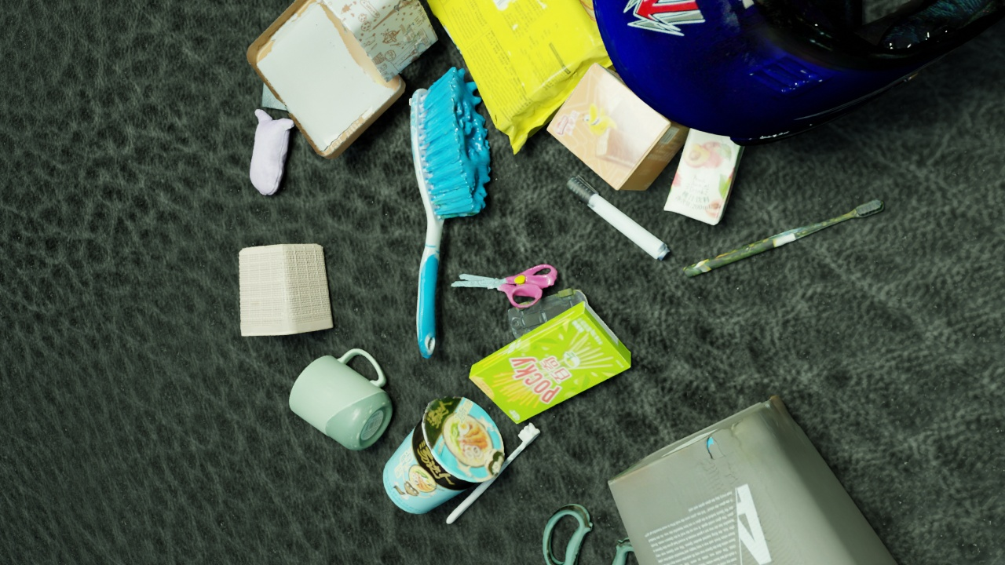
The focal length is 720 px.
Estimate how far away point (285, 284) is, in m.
0.878
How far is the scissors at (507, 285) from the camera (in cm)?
79.9
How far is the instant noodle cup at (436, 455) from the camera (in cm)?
83.6
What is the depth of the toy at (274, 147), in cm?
94.2
